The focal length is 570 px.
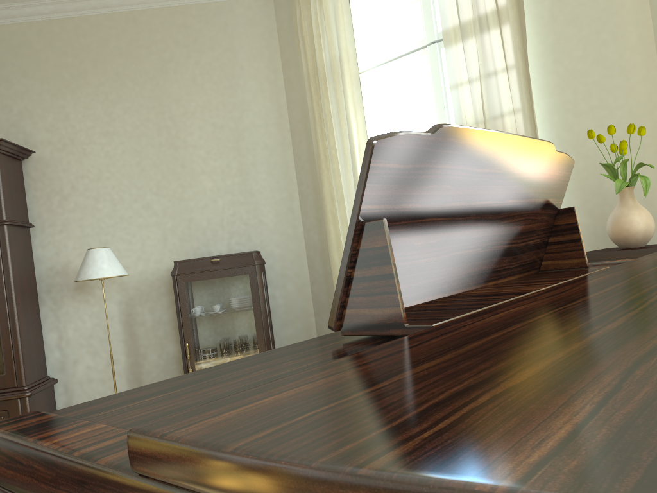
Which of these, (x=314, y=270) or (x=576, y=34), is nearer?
(x=576, y=34)

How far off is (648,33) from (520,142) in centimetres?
252

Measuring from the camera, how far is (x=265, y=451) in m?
0.26

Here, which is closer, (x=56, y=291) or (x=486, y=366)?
(x=486, y=366)

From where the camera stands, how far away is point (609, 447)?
211 mm

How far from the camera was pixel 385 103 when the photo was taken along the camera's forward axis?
4457 mm

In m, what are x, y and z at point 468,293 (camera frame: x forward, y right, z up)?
(1.02, 0.25, -0.08)

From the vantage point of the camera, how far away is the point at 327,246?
4.55 m

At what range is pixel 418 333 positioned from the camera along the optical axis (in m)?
0.54

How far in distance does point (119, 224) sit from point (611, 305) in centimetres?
455

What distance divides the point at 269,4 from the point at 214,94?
0.88 m

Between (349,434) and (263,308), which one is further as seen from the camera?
(263,308)

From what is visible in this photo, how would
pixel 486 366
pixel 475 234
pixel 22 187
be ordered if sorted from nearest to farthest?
pixel 486 366 → pixel 475 234 → pixel 22 187

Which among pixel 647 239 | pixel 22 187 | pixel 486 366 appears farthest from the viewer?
pixel 22 187

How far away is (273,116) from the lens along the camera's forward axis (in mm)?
4727

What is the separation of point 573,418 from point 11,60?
17.7ft

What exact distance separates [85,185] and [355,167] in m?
2.27

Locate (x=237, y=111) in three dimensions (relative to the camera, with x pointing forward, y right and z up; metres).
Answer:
(4.72, -0.75, 1.12)

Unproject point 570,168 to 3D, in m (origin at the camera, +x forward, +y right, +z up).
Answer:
(1.22, 0.52, 0.17)

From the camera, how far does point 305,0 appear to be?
429cm

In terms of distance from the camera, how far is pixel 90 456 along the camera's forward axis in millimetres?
376

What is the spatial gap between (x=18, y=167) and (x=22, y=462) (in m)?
4.59

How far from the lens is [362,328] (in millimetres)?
750
